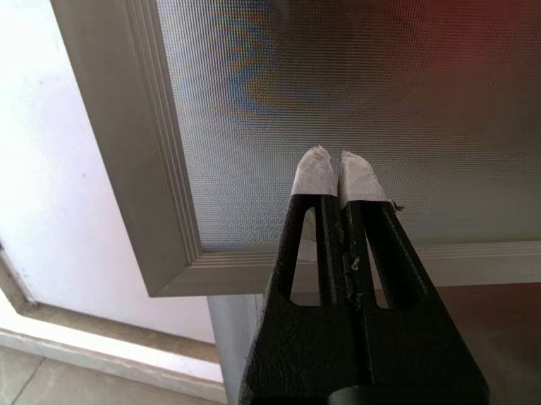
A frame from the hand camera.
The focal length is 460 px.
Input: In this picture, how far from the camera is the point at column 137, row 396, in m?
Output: 1.243 metres
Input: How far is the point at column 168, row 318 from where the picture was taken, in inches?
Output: 41.5 inches
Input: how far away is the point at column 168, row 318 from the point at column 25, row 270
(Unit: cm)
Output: 36.2 centimetres
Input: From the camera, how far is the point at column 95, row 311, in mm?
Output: 1134 millimetres
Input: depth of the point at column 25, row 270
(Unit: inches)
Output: 43.4 inches
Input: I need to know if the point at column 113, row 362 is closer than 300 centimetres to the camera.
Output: yes
